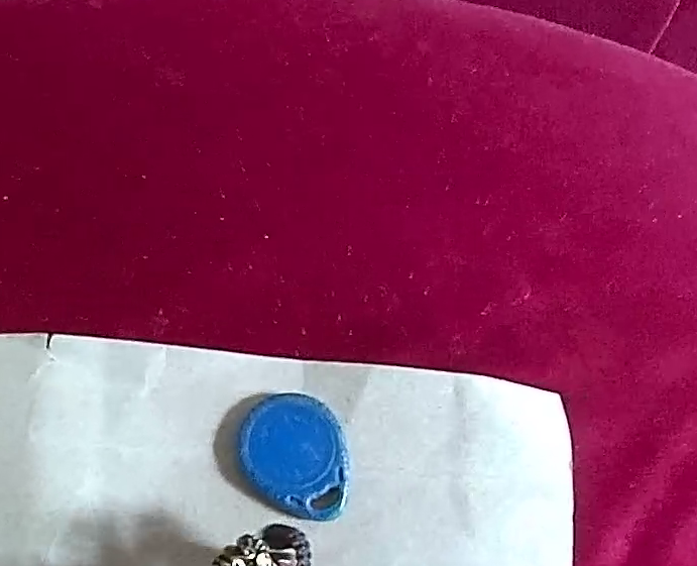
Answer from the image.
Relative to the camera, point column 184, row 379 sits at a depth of 6 in.
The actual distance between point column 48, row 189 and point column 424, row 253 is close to 5 in.
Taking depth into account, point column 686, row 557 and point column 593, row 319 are 3 in apart.
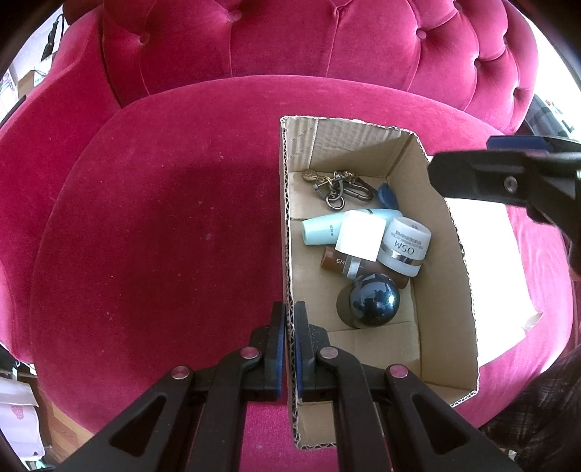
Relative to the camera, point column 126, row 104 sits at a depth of 12 in.
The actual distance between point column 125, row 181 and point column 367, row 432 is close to 12 in.
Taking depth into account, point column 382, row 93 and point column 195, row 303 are 17 in apart.
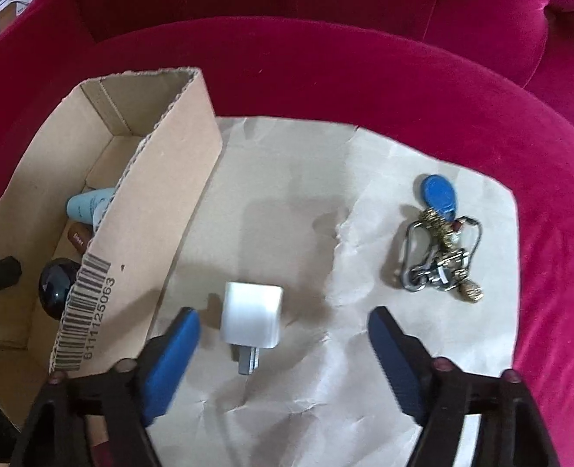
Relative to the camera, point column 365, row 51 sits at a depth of 9 in.
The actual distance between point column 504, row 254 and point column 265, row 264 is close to 7 in.
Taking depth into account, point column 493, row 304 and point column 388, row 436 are 4 in apart.
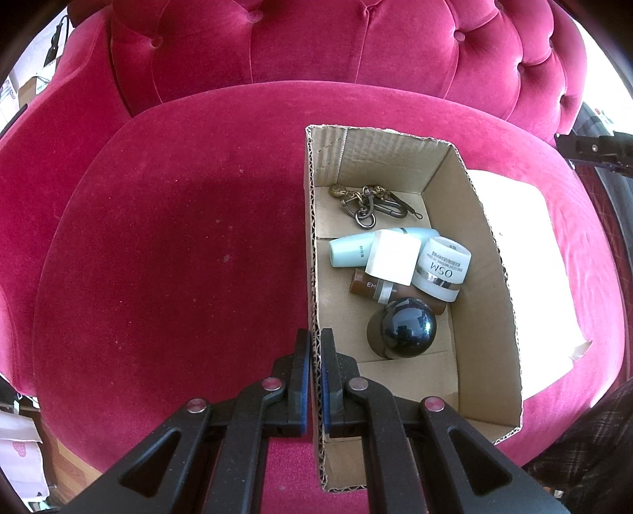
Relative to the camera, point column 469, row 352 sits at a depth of 6 in.
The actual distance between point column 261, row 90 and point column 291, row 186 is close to 9 in.
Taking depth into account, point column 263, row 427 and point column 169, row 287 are 6 in apart.
